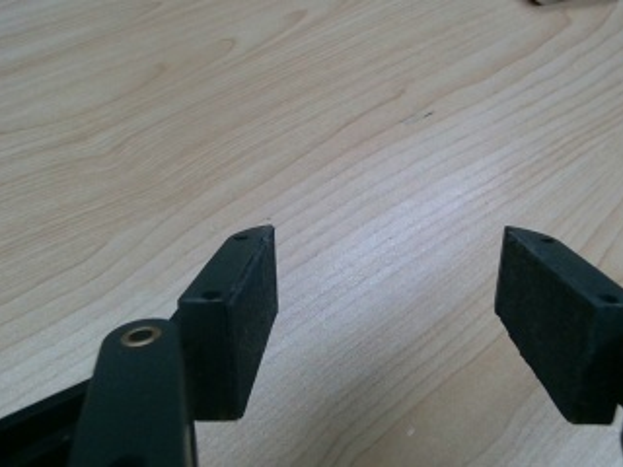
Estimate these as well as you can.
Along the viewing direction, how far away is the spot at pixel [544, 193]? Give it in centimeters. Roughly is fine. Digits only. 18
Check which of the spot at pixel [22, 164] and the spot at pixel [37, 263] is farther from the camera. spot at pixel [22, 164]
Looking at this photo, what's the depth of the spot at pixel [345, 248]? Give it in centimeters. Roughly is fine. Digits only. 17
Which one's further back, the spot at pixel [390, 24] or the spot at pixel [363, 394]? spot at pixel [390, 24]
